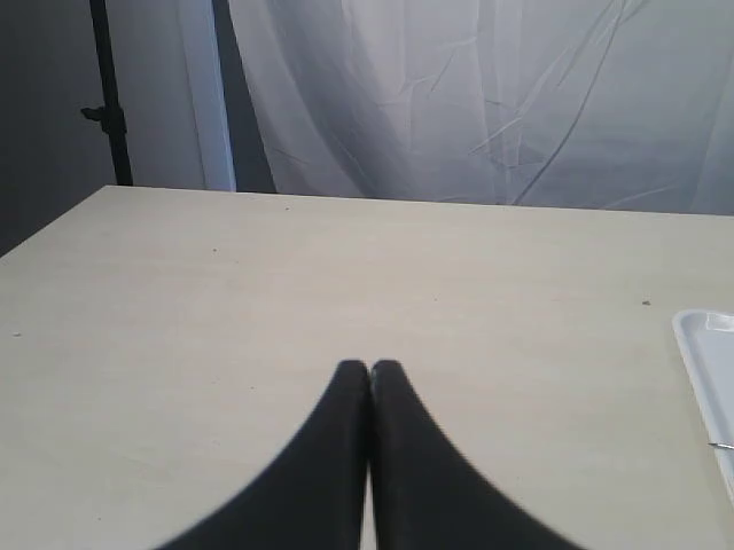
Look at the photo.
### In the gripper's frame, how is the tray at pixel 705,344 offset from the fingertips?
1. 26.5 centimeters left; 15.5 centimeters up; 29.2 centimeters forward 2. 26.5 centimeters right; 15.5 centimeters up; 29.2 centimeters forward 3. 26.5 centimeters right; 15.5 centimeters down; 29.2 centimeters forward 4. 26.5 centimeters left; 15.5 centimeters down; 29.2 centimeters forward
3

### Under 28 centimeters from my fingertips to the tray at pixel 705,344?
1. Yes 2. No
2

